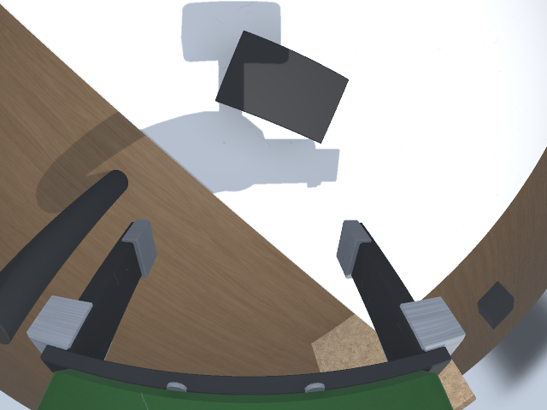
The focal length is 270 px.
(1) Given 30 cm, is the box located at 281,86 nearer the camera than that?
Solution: yes
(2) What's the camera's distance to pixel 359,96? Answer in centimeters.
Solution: It's 19 cm away.
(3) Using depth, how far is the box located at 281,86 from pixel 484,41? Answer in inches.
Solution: I'd say 10 in.
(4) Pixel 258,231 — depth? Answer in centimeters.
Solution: Maybe 23 cm.
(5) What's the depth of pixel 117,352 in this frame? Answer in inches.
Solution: Roughly 47 in from the viewpoint.
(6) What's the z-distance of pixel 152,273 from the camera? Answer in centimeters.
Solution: 100 cm, roughly.
